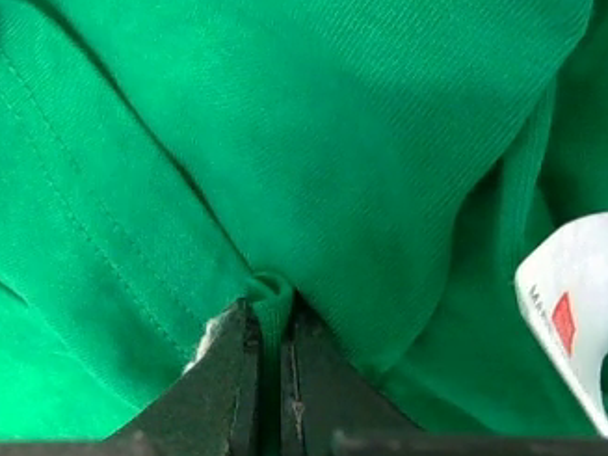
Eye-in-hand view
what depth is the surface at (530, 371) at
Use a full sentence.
From the lens, the surface at (530, 371) is about 12.4 centimetres away.
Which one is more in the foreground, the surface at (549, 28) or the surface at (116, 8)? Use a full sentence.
The surface at (549, 28) and the surface at (116, 8) differ in depth, and the closer of them is the surface at (549, 28).
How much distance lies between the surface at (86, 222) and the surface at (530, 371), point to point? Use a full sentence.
Measured in 3D, the distance from the surface at (86, 222) to the surface at (530, 371) is 9.2 centimetres.
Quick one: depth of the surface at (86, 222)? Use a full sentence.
The picture puts the surface at (86, 222) at a depth of 15.3 centimetres.
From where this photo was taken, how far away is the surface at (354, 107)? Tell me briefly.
The camera depth at the surface at (354, 107) is 11.6 centimetres.
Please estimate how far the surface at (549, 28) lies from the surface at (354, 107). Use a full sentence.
The actual distance between the surface at (549, 28) and the surface at (354, 107) is close to 3.2 centimetres.
